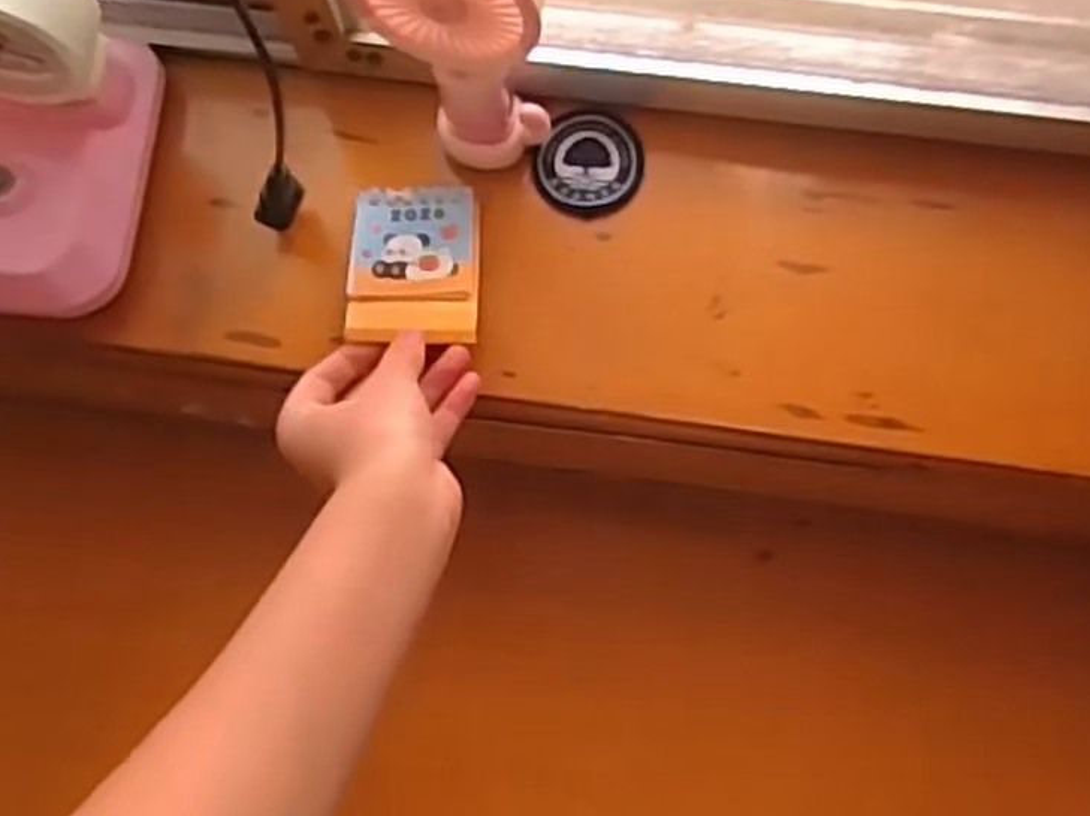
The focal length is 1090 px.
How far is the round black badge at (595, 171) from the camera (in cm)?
57.7
